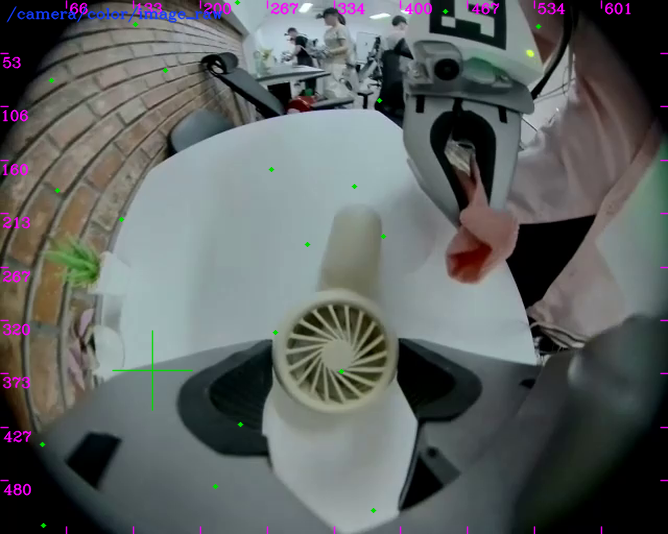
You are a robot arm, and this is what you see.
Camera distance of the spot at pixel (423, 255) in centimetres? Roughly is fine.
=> approx. 14cm
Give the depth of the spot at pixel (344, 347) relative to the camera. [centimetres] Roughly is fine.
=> approx. 7cm
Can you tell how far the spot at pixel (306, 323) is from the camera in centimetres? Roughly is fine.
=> approx. 7cm
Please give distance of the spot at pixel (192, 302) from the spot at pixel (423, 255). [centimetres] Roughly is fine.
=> approx. 22cm
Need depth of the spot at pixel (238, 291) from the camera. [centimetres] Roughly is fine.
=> approx. 12cm
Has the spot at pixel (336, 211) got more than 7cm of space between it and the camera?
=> yes
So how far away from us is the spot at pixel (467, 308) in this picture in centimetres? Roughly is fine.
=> approx. 12cm
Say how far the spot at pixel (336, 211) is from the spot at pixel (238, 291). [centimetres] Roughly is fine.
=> approx. 12cm
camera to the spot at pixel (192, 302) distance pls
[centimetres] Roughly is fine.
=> approx. 11cm
